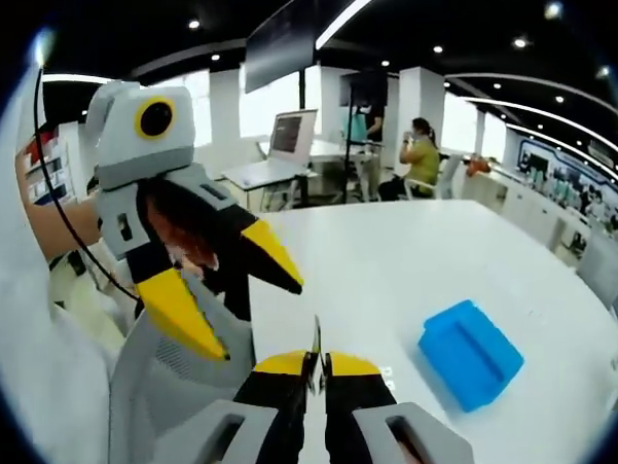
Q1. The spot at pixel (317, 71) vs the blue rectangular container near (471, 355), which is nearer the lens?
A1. It's the blue rectangular container near (471, 355).

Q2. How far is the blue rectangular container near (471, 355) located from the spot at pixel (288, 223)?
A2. I get 58.6cm.

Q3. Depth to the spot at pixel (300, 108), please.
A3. Roughly 78.2cm.

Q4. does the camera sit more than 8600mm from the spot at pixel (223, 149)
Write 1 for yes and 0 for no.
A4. 0

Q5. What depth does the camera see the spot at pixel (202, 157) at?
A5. The spot at pixel (202, 157) sits about 402.5cm away.

